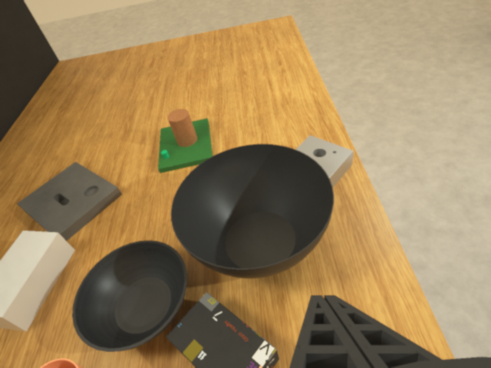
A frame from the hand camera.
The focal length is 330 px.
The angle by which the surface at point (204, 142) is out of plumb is 90 deg.
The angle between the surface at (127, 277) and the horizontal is 42 deg.
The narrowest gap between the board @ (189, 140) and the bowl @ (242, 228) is 0.104 m.
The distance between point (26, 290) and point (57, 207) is 0.144 m.
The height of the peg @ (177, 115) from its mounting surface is 0.051 m.
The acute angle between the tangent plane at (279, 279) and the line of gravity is 90 deg.
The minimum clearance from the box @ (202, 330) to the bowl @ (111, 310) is 0.005 m.
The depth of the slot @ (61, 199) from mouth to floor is 0.014 m.
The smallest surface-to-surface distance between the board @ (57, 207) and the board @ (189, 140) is 0.065 m.
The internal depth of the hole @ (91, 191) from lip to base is 0.005 m.
